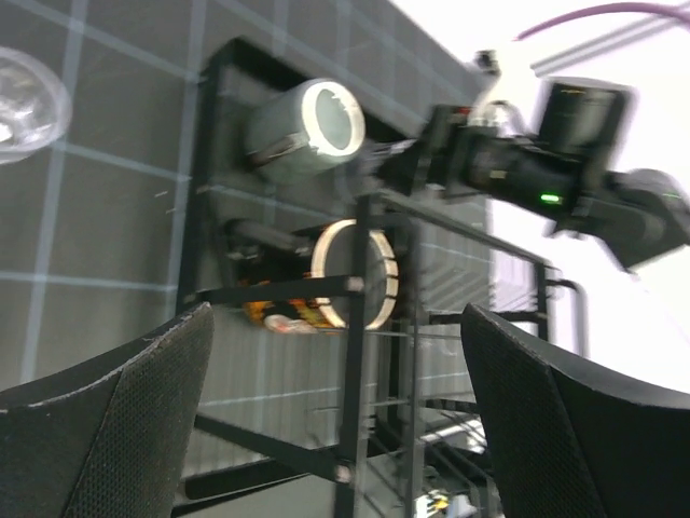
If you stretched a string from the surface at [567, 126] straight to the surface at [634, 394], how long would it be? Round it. It's about 33 cm.
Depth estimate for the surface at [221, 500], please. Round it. That's 41 cm.
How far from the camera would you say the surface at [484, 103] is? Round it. It's 40 cm away.
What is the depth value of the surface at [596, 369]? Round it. Depth: 9 cm.
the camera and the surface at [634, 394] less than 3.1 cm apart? no
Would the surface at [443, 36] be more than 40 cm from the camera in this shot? yes
